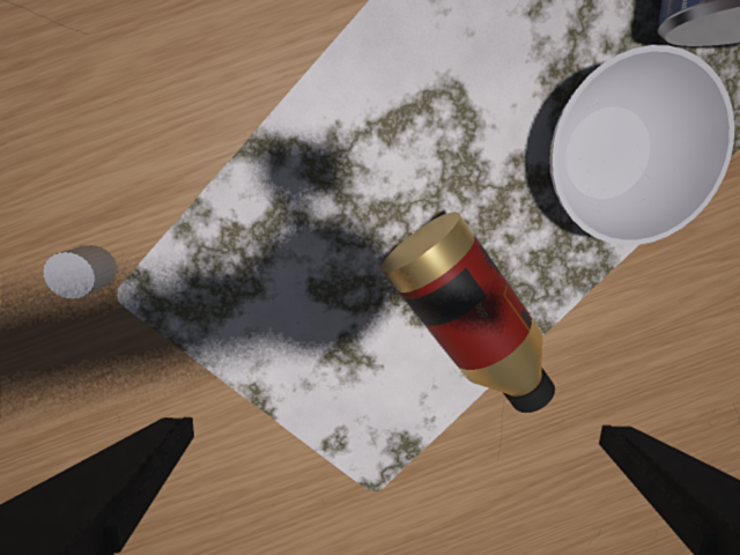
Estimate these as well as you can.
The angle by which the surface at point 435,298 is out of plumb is 61 degrees.
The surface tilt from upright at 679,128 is 41 degrees.
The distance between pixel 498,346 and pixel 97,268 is 0.229 m.
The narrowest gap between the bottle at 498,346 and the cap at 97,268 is 0.160 m.
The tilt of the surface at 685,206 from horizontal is 68 degrees.
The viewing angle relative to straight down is 14 degrees.
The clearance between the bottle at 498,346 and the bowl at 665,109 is 0.049 m.
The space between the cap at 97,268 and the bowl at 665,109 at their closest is 0.261 m.
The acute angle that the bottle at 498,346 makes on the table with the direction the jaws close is 51 degrees.
